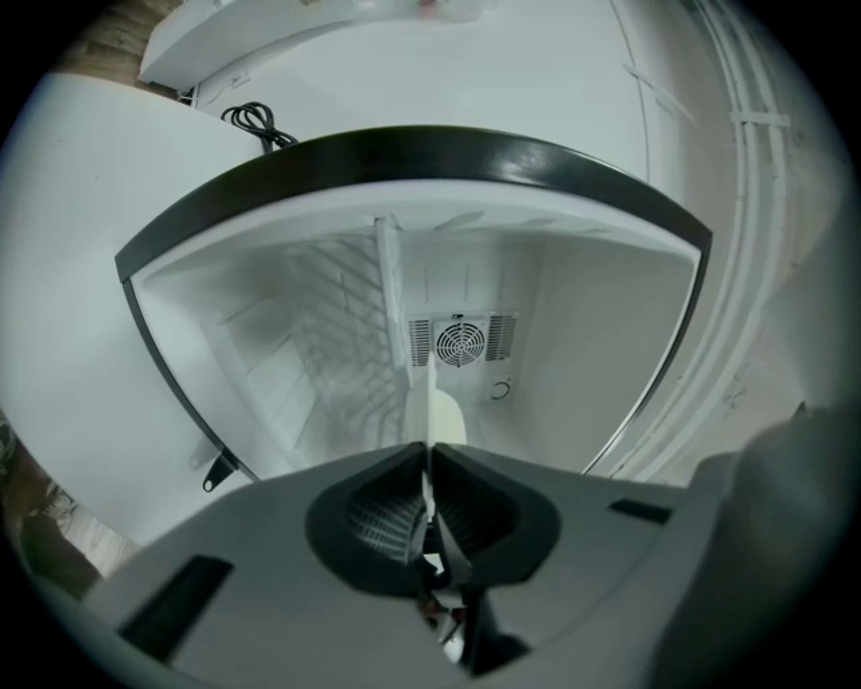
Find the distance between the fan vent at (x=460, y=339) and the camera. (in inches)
12.6 in
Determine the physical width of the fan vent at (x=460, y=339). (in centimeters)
7.8 cm
